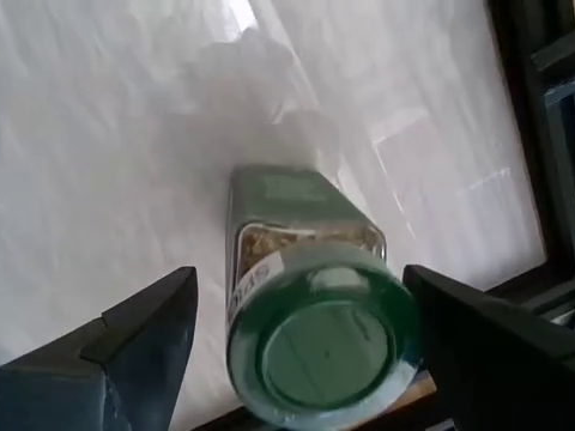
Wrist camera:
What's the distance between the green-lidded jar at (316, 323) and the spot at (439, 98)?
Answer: A straight line from the green-lidded jar at (316, 323) to the spot at (439, 98) would be 14.3cm long.
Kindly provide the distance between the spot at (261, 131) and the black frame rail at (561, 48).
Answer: The segment joining the spot at (261, 131) and the black frame rail at (561, 48) has a length of 12.5cm.
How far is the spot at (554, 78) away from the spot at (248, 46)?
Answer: Straight-line distance, the spot at (554, 78) to the spot at (248, 46): 12.4cm.
